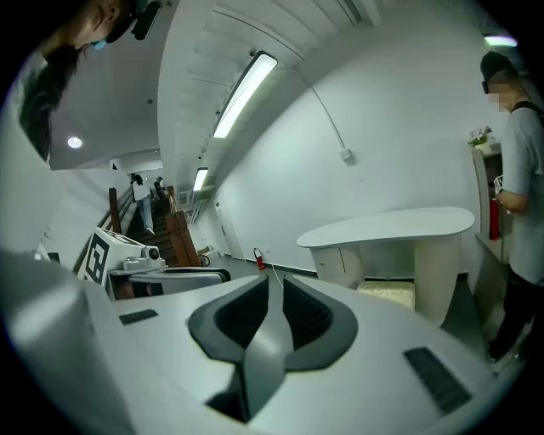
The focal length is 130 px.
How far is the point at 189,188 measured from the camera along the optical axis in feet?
11.04

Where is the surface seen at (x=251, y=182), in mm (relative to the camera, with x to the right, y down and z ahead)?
(-394, -579, 2191)

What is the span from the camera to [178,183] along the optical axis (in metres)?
2.90

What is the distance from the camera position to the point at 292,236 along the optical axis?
69.60 inches

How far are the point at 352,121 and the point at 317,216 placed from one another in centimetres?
101.6

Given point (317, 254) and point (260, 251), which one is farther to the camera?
point (260, 251)

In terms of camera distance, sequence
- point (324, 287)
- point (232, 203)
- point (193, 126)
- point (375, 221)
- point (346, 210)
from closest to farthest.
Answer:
point (324, 287), point (375, 221), point (346, 210), point (193, 126), point (232, 203)

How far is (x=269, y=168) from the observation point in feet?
5.89

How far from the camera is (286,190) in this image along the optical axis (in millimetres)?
1656

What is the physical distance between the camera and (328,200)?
126.5 centimetres

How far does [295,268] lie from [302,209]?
3.193 ft

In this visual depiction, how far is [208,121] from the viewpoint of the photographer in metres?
1.59

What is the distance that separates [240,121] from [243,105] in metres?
0.81

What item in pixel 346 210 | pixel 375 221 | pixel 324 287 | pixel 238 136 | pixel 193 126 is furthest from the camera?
pixel 238 136

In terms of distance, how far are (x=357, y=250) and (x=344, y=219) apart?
15.98 inches

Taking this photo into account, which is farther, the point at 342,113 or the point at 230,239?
the point at 230,239

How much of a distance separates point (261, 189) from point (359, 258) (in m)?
1.63

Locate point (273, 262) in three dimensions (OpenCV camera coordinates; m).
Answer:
(-0.007, 0.859, 2.269)

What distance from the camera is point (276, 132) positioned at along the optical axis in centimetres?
152.6

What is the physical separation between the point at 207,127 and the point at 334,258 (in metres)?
2.42

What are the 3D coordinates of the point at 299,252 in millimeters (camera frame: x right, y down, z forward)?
(365, 528, 1746)

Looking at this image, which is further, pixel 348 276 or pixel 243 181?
pixel 243 181

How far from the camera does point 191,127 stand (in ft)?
5.12
